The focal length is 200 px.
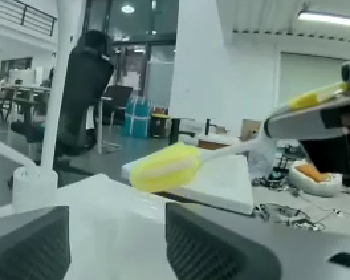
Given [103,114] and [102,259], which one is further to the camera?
[103,114]

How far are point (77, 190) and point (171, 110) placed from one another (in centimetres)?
444.1

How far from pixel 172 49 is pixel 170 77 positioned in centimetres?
74.4

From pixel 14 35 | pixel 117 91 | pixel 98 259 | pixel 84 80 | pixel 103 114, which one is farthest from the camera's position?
pixel 14 35

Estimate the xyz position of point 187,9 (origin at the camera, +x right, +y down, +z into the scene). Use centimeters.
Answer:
(45.7, -313.2, 437.3)

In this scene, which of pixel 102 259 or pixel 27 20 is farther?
pixel 27 20

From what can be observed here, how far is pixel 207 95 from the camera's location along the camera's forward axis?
4.55 metres

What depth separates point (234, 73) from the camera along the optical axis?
4406 millimetres

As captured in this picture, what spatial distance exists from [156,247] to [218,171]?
0.47m

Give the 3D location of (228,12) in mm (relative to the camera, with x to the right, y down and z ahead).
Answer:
(995, -2052, 3000)

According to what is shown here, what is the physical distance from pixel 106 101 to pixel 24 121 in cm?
146.0

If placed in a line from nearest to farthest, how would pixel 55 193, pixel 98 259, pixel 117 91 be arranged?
pixel 55 193 → pixel 98 259 → pixel 117 91

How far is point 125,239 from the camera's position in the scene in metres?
0.38

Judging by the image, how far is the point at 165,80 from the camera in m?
5.03

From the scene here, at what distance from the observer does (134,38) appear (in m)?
5.04

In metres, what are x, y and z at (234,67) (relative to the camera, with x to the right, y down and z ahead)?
(1.371, -1.583, 4.386)

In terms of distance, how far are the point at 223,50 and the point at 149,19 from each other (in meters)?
2.25

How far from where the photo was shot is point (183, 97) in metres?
4.66

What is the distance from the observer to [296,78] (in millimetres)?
4236

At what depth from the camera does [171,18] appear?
475.3cm

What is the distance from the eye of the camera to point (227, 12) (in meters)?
3.02

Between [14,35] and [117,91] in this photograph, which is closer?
[117,91]

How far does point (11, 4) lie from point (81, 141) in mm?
5543
